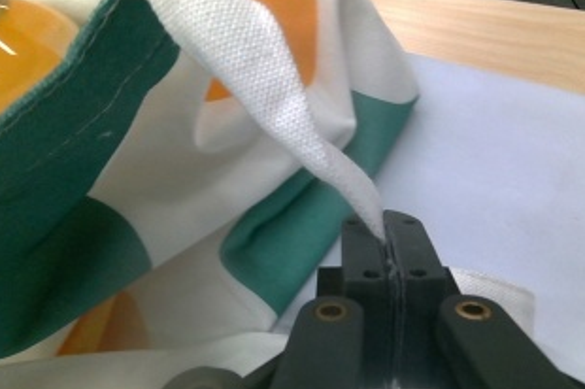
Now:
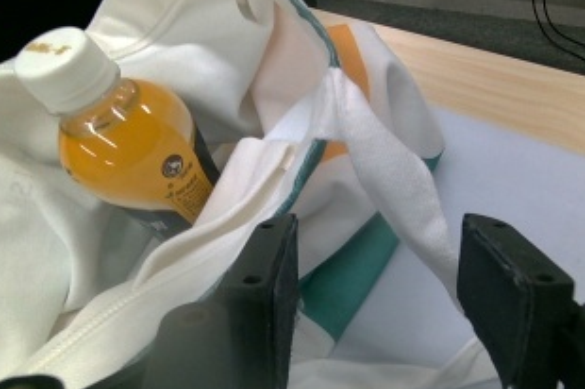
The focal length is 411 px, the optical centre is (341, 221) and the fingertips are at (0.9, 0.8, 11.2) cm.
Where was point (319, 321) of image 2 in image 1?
[255, 289]
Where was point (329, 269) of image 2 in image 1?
[270, 230]
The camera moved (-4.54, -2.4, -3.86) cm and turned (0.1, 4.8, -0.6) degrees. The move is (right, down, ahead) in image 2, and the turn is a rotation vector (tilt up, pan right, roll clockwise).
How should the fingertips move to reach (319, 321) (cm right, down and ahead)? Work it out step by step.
In image 1: (255, 289)
Lens distortion: small
Without the rotation = (255, 289) rotated by (-0.1, -4.8, 0.6) degrees = (218, 290)
Parallax in x = 218 - 319 = -101 px
Pixels from centre = 218 - 341 = -123 px
Depth = (focal length * move right - pixels from centre * move ahead) / parallax = (411 * (-4.54) - (-123) * (-3.86)) / (-101) = (-1865.94 - 474.78) / (-101) = -2340.72 / (-101) = 23.2 cm
Right of the camera = (x - centre x) * depth / focal length = (319 - 341) * 23.2 / 411 = -1.2 cm
Down from the camera = (y - centre y) * depth / focal length = (321 - 221) * 23.2 / 411 = 5.6 cm
Offset = (right, down, depth) - fingertips = (-1.2, 5.6, 23.2) - (0.9, 0.8, 11.2) = (-2.1, 4.8, 12.0) cm
Is that point where the fingertips would close? no
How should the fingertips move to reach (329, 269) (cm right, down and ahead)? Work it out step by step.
In image 1: (270, 230)
Lens distortion: small
Without the rotation = (270, 230) rotated by (-0.1, -4.8, 0.6) degrees = (234, 230)
Parallax in x = 234 - 329 = -95 px
Pixels from centre = 234 - 341 = -107 px
Depth = (focal length * move right - pixels from centre * move ahead) / parallax = (411 * (-4.54) - (-107) * (-3.86)) / (-95) = (-1865.94 - 413.02) / (-95) = -2278.96 / (-95) = 24.0 cm
Right of the camera = (x - centre x) * depth / focal length = (329 - 341) * 24.0 / 411 = -0.7 cm
Down from the camera = (y - centre y) * depth / focal length = (269 - 221) * 24.0 / 411 = 2.8 cm
Offset = (right, down, depth) - fingertips = (-0.7, 2.8, 24.0) - (0.9, 0.8, 11.2) = (-1.6, 2.0, 12.8) cm
Is that point where the fingertips would close? no
